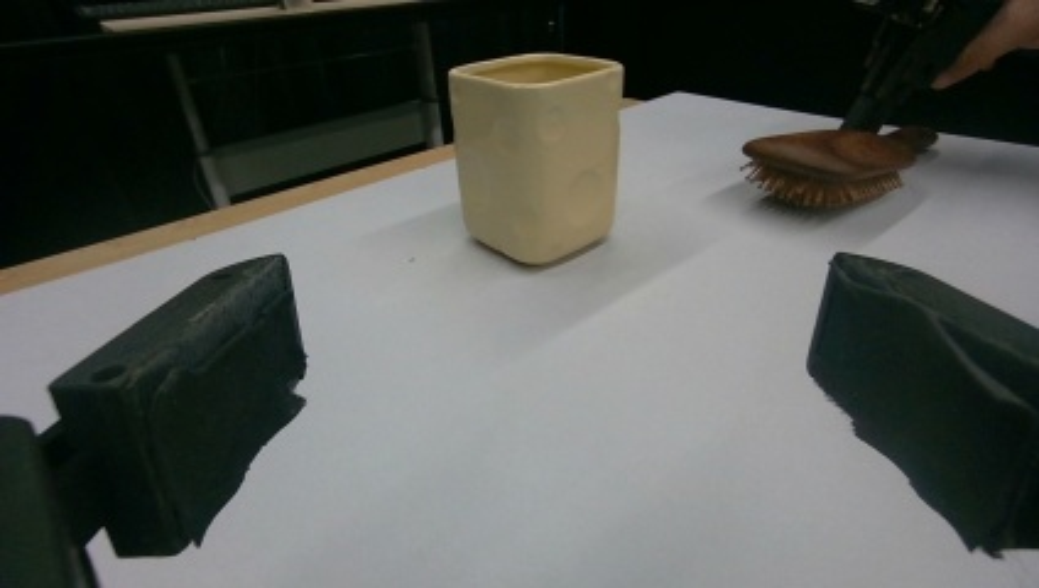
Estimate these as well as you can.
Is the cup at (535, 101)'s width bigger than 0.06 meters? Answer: yes
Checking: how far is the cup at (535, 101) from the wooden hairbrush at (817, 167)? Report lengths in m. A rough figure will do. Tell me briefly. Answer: roughly 0.21 meters
